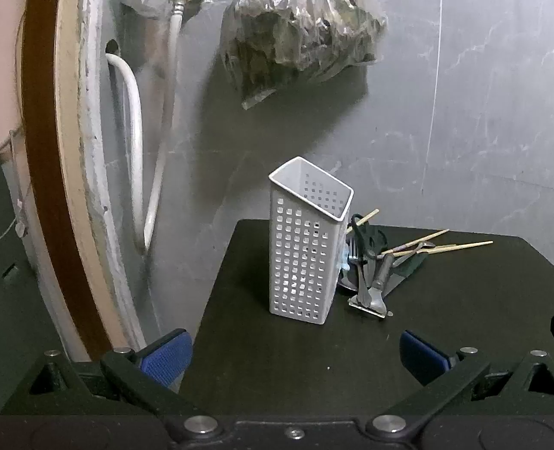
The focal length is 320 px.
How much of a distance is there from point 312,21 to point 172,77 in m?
0.235

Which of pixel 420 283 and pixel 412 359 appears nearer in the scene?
pixel 412 359

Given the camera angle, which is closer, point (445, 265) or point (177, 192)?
point (445, 265)

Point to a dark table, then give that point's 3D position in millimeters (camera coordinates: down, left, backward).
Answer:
(442, 315), at (119, -223, -380)

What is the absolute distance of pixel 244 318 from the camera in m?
0.374

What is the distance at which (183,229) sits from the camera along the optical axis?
0.676m

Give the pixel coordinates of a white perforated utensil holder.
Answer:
(307, 246)

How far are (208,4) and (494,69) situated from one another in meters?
0.574

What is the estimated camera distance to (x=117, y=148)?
57.3 centimetres

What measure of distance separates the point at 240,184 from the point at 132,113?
0.262 metres

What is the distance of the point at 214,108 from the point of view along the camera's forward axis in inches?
22.46

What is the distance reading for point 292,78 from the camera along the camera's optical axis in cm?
42.7

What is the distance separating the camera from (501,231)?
2.078 ft

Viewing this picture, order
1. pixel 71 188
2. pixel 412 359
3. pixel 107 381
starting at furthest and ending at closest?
pixel 71 188, pixel 412 359, pixel 107 381

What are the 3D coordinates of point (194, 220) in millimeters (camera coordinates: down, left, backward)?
(-11, 174, -664)

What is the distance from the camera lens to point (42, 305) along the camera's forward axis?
773mm

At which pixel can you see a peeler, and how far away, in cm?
[371, 298], 39.9 cm

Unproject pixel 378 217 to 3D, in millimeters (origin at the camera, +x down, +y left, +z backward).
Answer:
(-18, -208, -641)

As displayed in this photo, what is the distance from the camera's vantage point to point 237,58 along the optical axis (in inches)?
15.39

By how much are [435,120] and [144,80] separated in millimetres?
569
